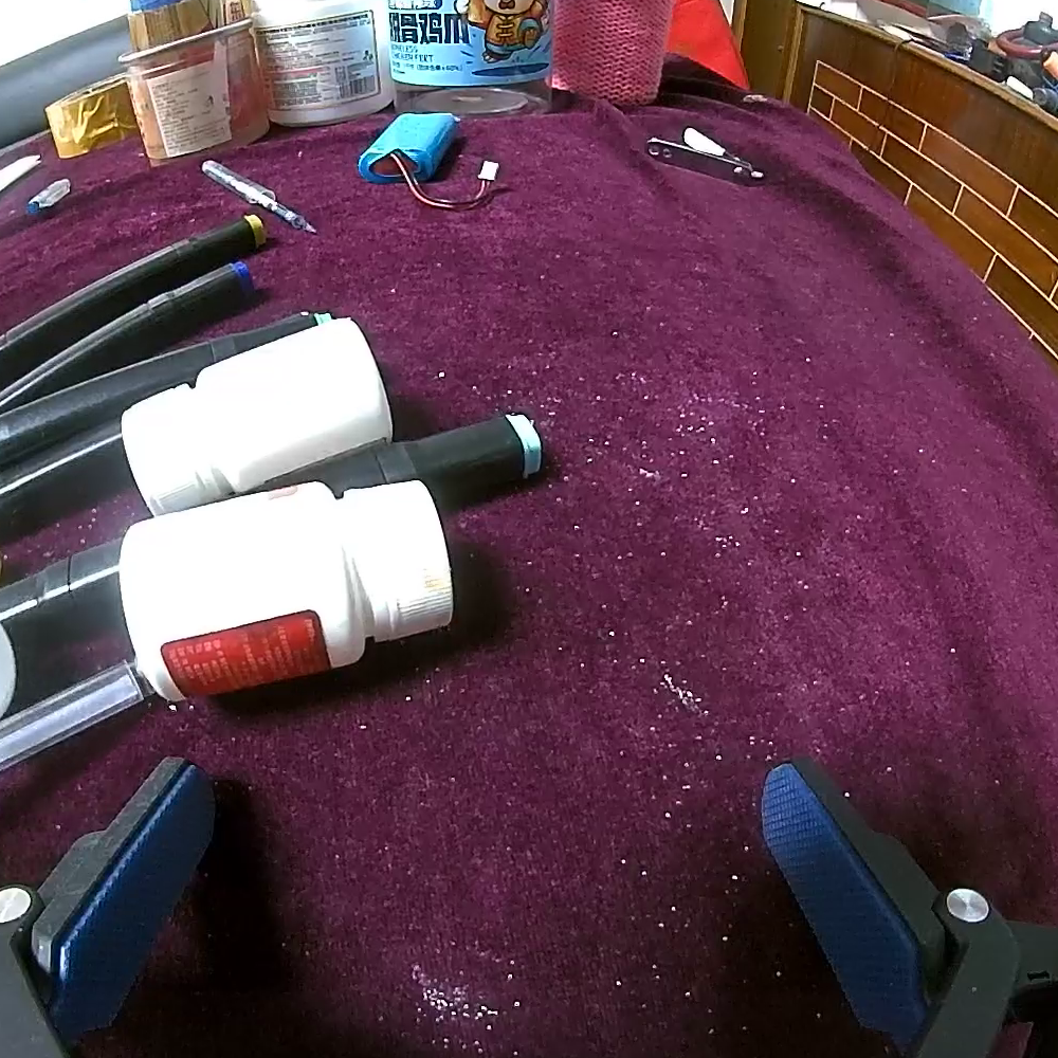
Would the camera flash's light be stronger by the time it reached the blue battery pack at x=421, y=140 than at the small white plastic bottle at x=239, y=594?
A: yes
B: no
B
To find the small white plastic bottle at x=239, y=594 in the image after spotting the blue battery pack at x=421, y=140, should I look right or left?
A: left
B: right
A
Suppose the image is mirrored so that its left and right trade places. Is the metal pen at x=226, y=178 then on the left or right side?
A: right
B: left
A
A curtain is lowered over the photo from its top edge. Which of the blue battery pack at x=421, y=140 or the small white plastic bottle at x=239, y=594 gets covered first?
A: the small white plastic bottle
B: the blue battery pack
B
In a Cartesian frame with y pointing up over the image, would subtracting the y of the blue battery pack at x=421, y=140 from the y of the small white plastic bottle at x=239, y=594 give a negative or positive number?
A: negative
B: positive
A
